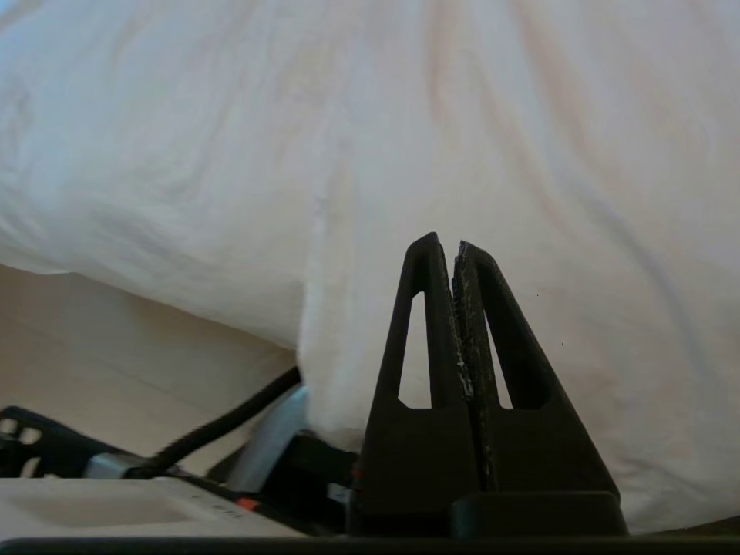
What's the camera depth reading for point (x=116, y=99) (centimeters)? 62.9 cm
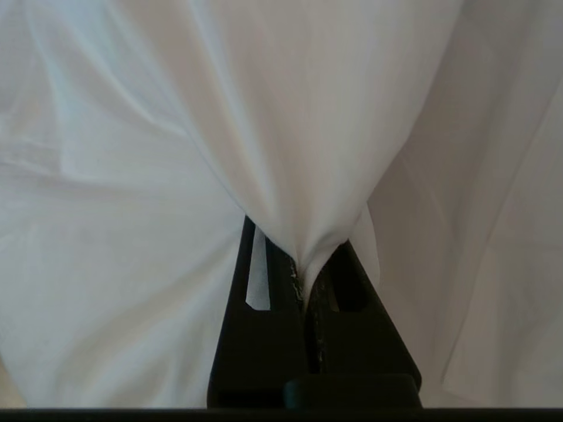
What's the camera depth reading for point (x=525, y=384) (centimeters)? 19.6 cm
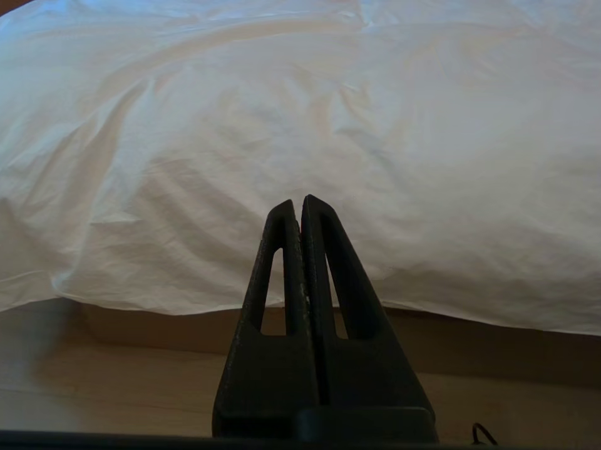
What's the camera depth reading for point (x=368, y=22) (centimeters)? 74.8 cm
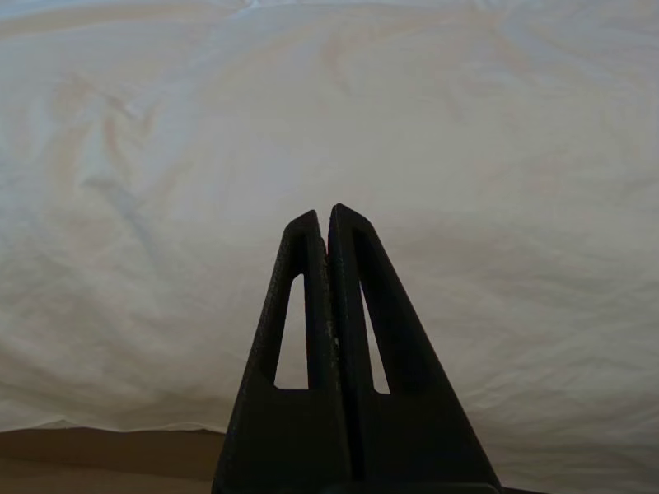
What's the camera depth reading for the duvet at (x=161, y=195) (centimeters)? 37.6 cm
